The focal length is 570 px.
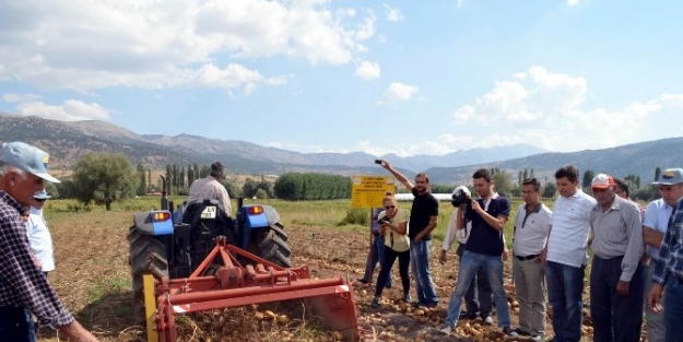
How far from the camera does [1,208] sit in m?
2.64

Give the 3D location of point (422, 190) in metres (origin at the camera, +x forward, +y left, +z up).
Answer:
(7.24, -1.02, -0.25)

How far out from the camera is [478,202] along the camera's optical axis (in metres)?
6.27

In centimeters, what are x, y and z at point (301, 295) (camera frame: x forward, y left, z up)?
(485, 34, -105)

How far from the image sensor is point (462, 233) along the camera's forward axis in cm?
711

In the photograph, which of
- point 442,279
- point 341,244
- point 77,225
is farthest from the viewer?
point 77,225

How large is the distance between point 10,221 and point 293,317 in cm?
344

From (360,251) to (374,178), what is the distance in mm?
3755

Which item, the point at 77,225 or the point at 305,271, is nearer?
the point at 305,271

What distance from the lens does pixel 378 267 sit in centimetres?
1048

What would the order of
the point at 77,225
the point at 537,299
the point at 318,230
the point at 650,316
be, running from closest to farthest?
1. the point at 650,316
2. the point at 537,299
3. the point at 318,230
4. the point at 77,225

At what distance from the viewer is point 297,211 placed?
33.1 m

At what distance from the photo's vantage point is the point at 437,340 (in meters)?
5.84

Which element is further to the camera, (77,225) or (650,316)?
(77,225)

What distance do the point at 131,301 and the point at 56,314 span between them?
16.2 feet

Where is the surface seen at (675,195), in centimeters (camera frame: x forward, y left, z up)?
(478, -278, -20)

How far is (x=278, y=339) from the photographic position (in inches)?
200

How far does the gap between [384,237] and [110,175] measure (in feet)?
122

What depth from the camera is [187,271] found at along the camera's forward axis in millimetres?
6699

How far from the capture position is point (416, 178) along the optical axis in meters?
7.40

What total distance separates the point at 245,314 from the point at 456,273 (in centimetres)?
524

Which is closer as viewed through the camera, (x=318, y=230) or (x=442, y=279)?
(x=442, y=279)

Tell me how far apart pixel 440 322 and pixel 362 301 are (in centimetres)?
137
